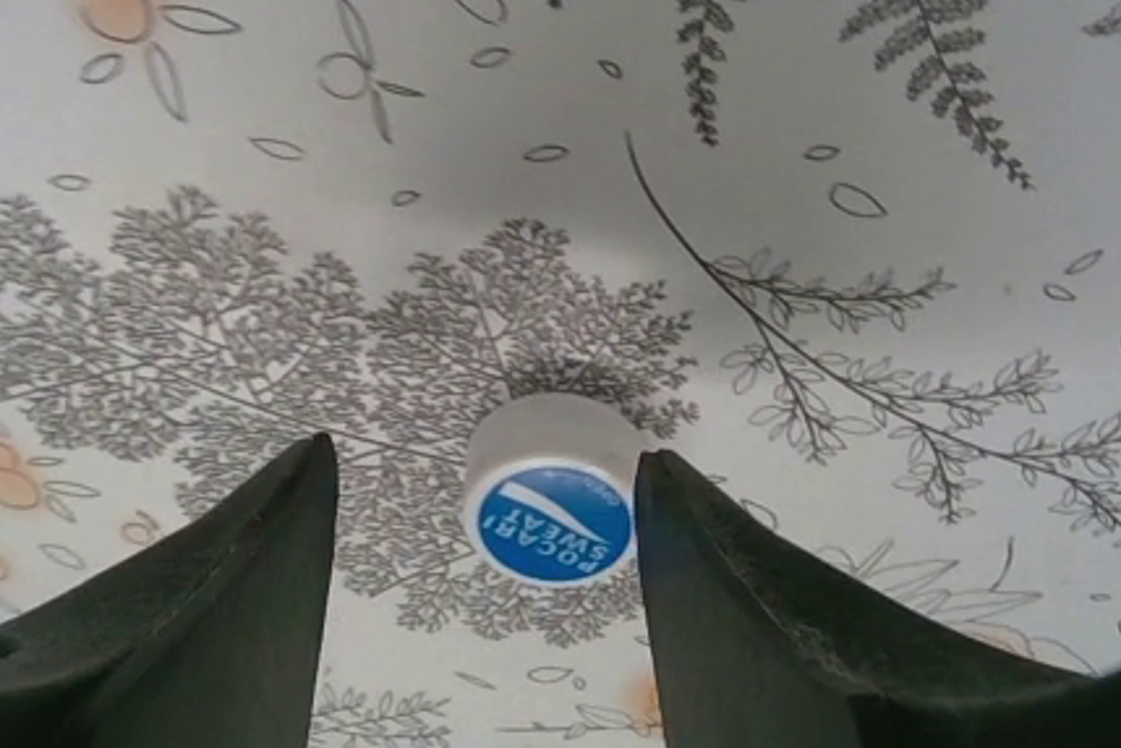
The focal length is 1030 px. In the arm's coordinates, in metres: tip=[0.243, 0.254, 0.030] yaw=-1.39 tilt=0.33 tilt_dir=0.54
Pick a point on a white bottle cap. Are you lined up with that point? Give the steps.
White bottle cap: pixel (552, 456)
Going straight down, the gripper lands at: (493, 420)
Gap right in the image ≈ 0.010 m
Gap up in the image ≈ -0.001 m
Image right, in the arm's axes = (cos(yaw), sin(yaw)) = (cos(-1.39), sin(-1.39)) = (0.180, -0.984)
Image up, in the arm's axes = (-sin(yaw), cos(yaw)) = (0.984, 0.180)
Move = gap right × image right + gap up × image up = 0.010 × (0.180, -0.984) + (-0.001) × (0.984, 0.180) = (0.001, -0.010) m
Target = tip + move = (0.243, 0.254) + (0.001, -0.010) = (0.244, 0.244) m
Distance to move = √(0.001² + (-0.010)²) = 0.010 m
Lined up (within 0.02 m)? 0.010 < 0.02, so yes
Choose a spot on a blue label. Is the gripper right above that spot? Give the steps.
Blue label: pixel (552, 521)
Going straight down, the gripper lands at: (493, 420)
Gap right in the image ≈ 0.010 m
Gap up in the image ≈ -0.012 m
Image right, in the arm's axes = (cos(yaw), sin(yaw)) = (cos(-1.39), sin(-1.39)) = (0.180, -0.984)
Image up, in the arm's axes = (-sin(yaw), cos(yaw)) = (0.984, 0.180)
Move = gap right × image right + gap up × image up = 0.010 × (0.180, -0.984) + (-0.012) × (0.984, 0.180) = (-0.010, -0.012) m
Target = tip + move = (0.243, 0.254) + (-0.010, -0.012) = (0.233, 0.242) m
Distance to move = √((-0.010)² + (-0.012)²) = 0.016 m
Lined up (within 0.02 m)? 0.016 < 0.02, so yes
